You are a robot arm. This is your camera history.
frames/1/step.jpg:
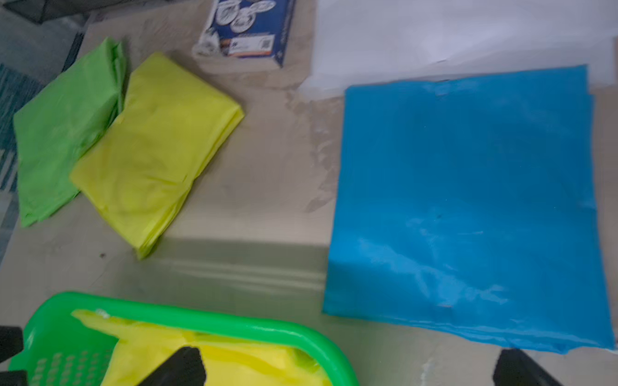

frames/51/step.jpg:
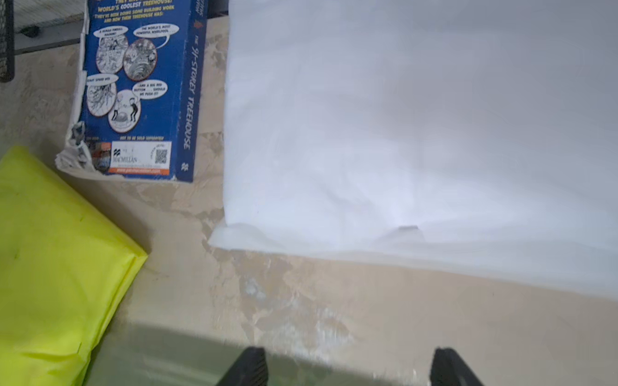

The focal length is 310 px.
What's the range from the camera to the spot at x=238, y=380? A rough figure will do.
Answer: About 3in.
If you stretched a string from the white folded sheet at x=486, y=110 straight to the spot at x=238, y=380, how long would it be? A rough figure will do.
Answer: About 7in.
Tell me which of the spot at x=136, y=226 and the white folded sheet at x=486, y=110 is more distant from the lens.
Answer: The spot at x=136, y=226.
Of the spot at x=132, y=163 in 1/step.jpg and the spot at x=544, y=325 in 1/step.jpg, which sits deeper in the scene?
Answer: The spot at x=132, y=163 in 1/step.jpg.
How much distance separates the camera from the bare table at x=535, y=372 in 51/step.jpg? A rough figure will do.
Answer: About 8in.
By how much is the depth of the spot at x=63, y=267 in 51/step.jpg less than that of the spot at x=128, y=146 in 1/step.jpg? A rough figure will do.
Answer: 6in.
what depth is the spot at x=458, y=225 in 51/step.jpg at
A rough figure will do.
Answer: About 7in.
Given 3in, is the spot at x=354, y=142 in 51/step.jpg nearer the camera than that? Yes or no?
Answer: No.
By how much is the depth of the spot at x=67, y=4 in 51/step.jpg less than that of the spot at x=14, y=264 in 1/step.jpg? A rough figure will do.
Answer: 7in.
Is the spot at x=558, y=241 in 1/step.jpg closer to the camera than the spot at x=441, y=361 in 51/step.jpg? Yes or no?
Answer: No.
